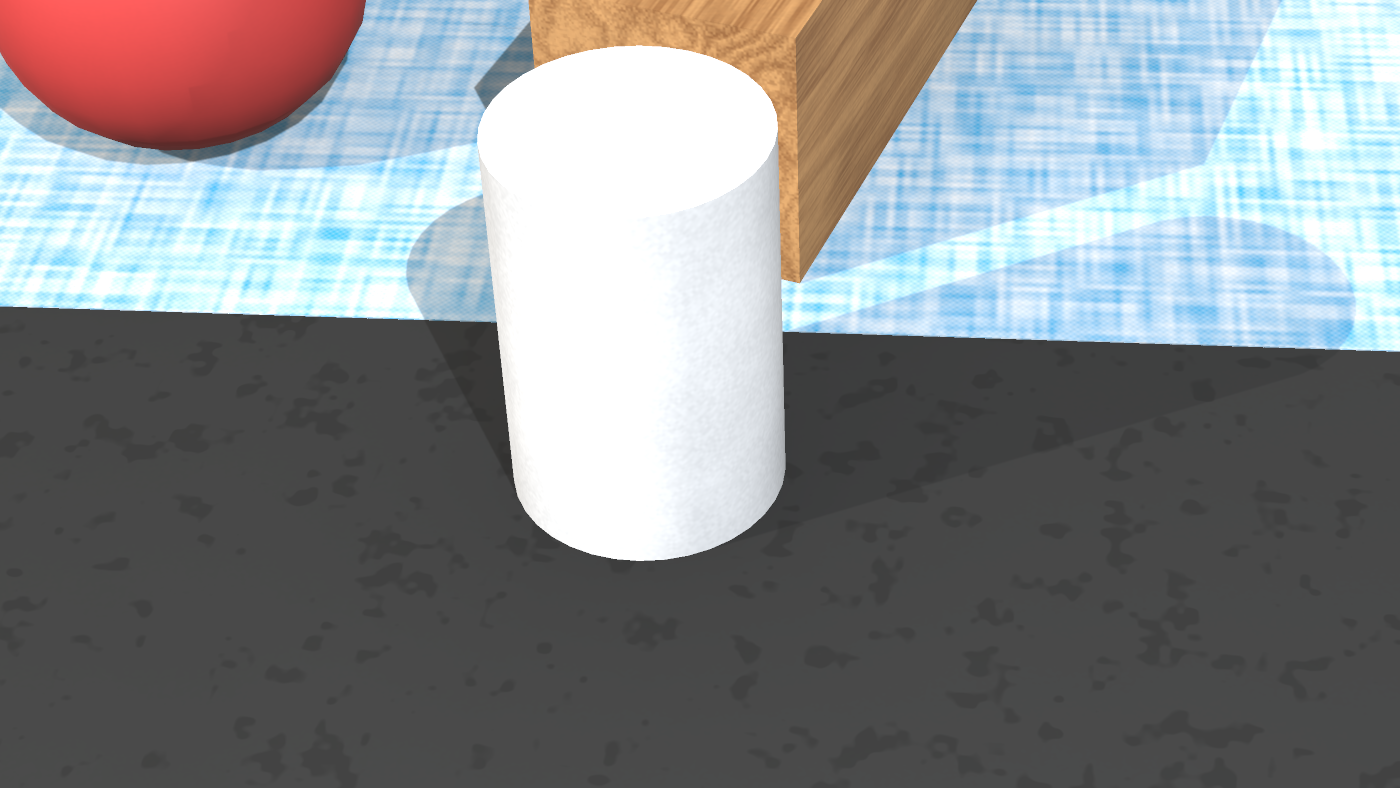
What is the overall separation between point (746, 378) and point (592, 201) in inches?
1.43

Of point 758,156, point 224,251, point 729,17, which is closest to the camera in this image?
point 758,156

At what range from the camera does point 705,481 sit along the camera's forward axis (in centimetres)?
36.7

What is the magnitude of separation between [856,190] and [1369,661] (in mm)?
122

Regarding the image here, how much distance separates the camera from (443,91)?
18.18 inches

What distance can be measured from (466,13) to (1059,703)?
0.618 ft

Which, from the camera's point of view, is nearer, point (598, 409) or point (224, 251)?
point (598, 409)

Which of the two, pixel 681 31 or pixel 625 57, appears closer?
pixel 625 57

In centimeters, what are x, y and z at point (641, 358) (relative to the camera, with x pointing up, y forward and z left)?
(0.5, 35.0, 0.7)

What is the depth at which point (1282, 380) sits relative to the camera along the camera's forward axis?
39.7cm

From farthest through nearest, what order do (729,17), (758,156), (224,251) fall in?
1. (224,251)
2. (729,17)
3. (758,156)

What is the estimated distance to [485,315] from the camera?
1.363 ft

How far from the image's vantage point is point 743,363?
14.12 inches

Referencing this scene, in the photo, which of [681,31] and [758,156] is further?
[681,31]

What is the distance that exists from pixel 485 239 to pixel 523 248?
0.280 feet

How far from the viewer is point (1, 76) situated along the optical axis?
470 mm

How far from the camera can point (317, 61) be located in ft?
1.421

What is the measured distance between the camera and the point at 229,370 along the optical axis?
1.339 ft

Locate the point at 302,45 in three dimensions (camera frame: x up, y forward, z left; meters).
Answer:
(0.054, 0.427, 0.062)

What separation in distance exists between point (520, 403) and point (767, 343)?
34 mm

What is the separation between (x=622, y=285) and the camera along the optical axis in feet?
1.124

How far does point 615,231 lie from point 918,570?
68mm

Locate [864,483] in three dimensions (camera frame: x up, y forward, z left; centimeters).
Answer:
(-1.3, 38.4, -2.3)
